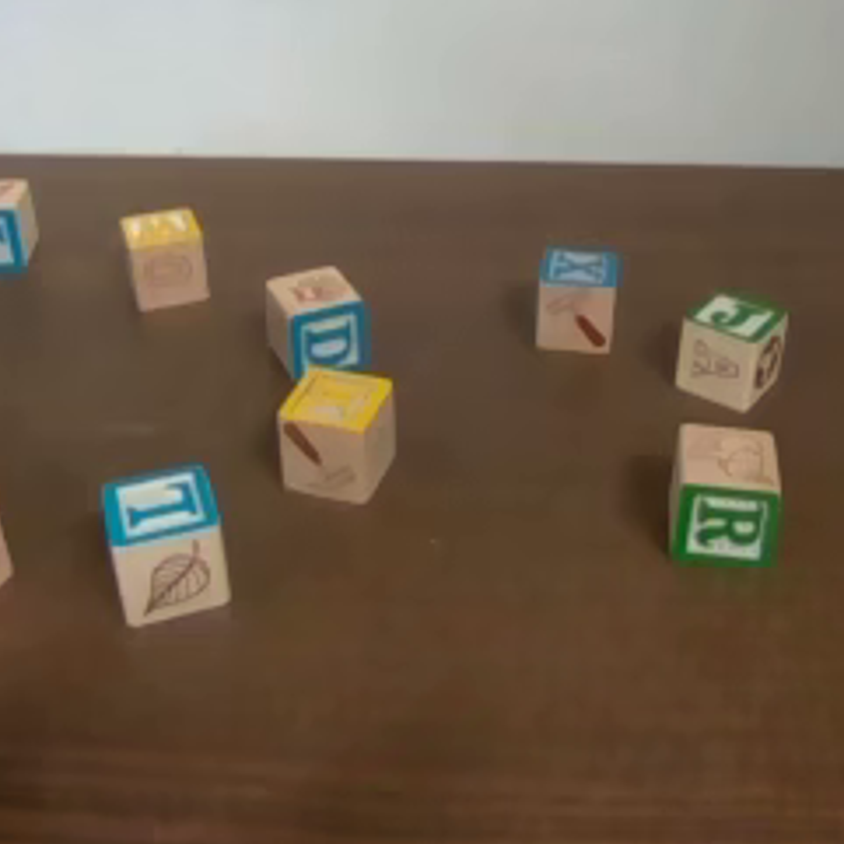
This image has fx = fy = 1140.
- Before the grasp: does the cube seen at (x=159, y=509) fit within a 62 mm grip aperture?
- yes
